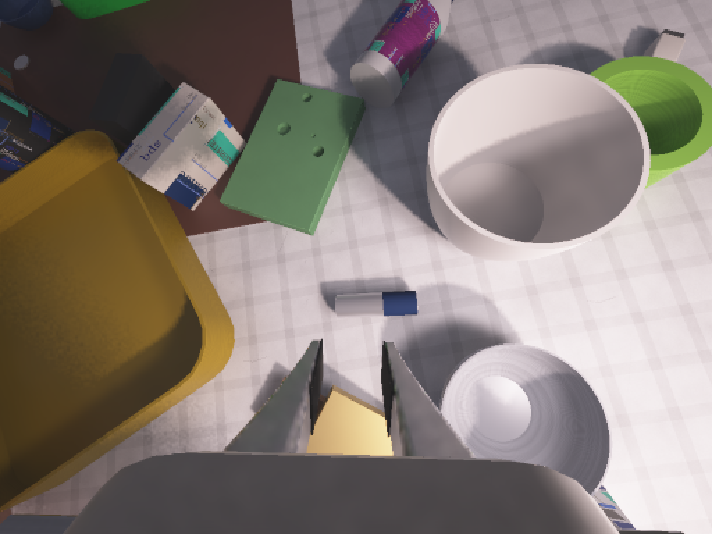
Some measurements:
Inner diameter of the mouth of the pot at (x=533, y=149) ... 12 cm
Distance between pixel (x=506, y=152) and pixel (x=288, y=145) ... 21 cm
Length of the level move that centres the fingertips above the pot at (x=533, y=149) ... 16 cm
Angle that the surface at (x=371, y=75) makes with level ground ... 89°
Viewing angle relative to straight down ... 14°
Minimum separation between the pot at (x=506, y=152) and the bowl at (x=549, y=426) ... 6 cm
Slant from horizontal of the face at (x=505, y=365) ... 43°
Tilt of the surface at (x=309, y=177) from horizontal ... 0°
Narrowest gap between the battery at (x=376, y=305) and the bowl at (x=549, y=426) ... 5 cm
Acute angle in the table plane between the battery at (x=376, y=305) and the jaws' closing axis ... 4°
